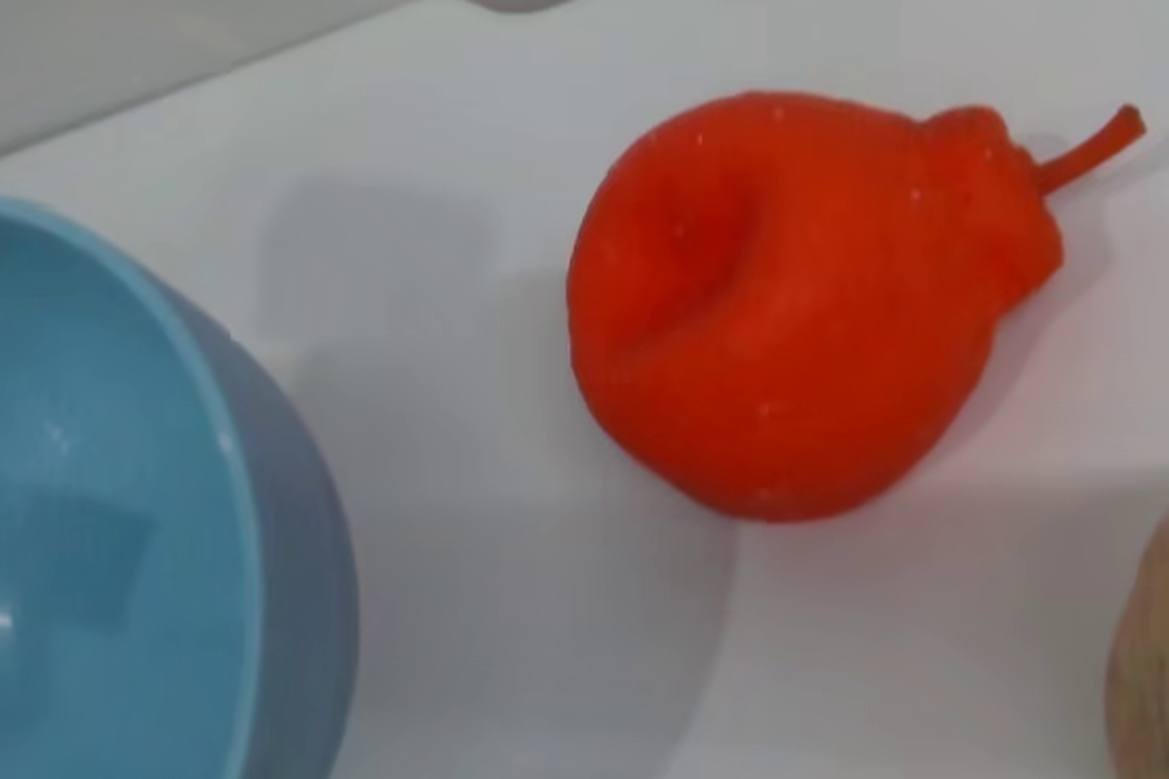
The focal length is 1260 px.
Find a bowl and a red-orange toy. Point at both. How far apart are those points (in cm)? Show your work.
Bowl: at (91, 650), depth ≈ 26.0 cm
Red-orange toy: at (799, 269), depth ≈ 20.8 cm
Offset in the image plane ≈ 15.0 cm
Depth offset = 26.0 - 20.8 = 5.2 cm
Distance = sqrt(offset in the image plane^2 + depth offset^2) = sqrt(15.0^2 + 5.2^2) = 15.9 cm
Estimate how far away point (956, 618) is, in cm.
22.9
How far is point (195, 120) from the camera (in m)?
0.47
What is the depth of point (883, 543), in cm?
24.3
